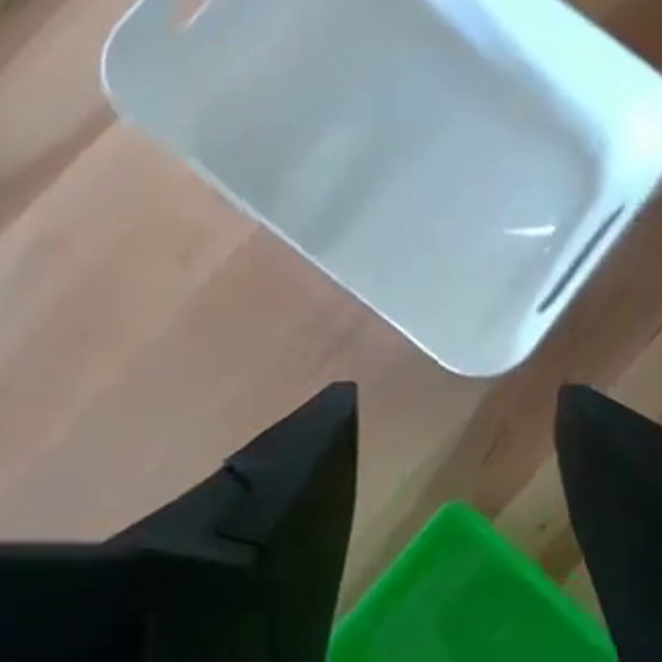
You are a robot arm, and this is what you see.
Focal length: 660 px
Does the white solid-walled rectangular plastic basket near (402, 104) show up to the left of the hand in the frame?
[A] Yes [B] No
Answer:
[A]
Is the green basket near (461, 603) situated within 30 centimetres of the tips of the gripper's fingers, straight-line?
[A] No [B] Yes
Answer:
[B]
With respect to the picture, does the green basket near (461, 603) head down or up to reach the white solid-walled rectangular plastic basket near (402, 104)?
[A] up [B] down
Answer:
[A]
